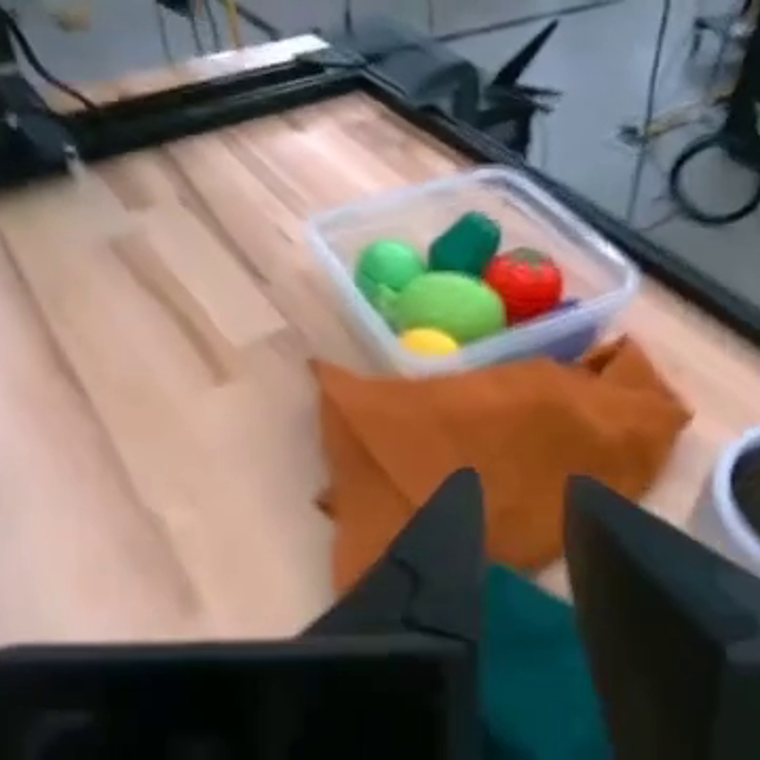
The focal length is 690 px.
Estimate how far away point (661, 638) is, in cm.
7.0
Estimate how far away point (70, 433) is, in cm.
40.7
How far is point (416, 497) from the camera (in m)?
0.337
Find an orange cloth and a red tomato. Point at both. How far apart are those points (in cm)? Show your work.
Orange cloth: pixel (537, 421), depth ≈ 35.3 cm
Red tomato: pixel (524, 277), depth ≈ 45.4 cm
Difference in the image plane ≈ 9.0 cm
Depth difference = 45.4 - 35.3 = 10.1 cm
Total distance = sqrt(difference in the image plane^2 + depth difference^2) = sqrt(9.0^2 + 10.1^2) = 13.5 cm
